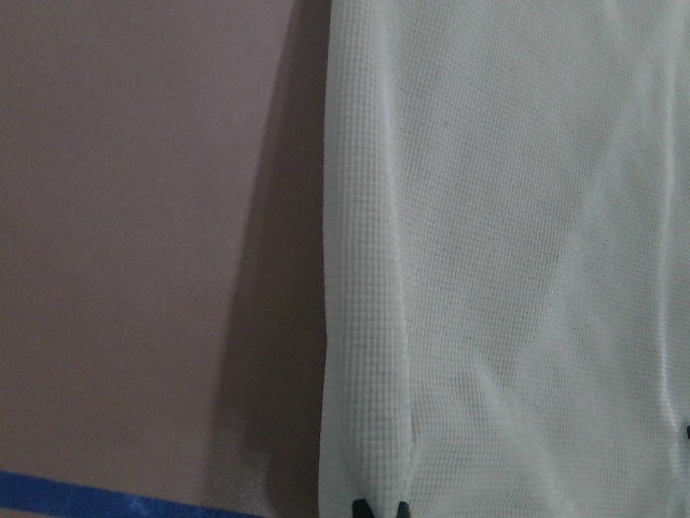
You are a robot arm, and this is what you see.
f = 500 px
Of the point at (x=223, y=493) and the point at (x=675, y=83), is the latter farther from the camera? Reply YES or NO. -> YES
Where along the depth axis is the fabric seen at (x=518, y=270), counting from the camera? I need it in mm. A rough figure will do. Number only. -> 218
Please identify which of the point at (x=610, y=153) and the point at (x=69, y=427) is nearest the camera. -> point at (x=69, y=427)
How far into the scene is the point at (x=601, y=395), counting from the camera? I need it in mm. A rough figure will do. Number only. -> 241
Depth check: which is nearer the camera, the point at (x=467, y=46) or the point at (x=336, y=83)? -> point at (x=336, y=83)
